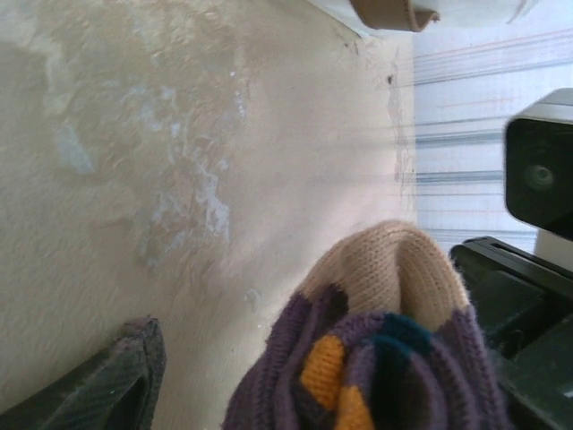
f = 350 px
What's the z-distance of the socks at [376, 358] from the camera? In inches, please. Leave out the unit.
2.8
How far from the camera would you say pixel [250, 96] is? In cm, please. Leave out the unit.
14.1
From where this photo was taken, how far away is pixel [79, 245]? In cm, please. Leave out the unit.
7.9
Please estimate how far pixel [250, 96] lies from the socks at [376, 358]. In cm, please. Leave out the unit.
10.9
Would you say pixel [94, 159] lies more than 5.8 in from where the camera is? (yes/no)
no
